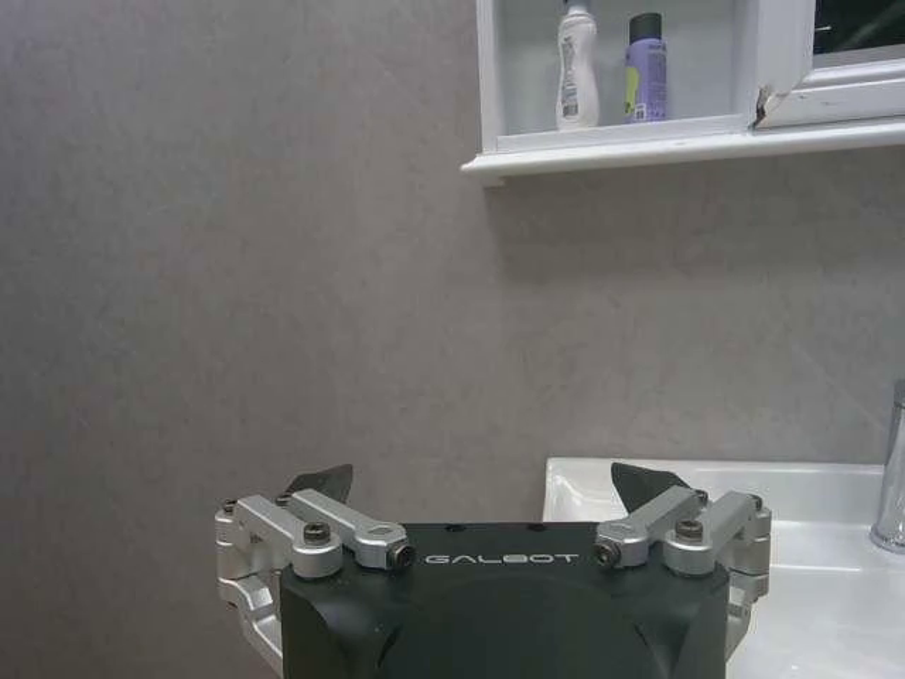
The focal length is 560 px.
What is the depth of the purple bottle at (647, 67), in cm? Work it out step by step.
Actual size ≈ 4.0 cm
Edge pixels: (627, 67), (665, 67)
Apparent size = 665 - 627 = 38 px
Depth = focal length * actual size / apparent size = 560 * 4.0 / 38 = 58.9 cm
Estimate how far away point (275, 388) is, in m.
0.840
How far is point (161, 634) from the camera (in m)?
0.970
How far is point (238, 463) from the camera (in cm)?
87.6
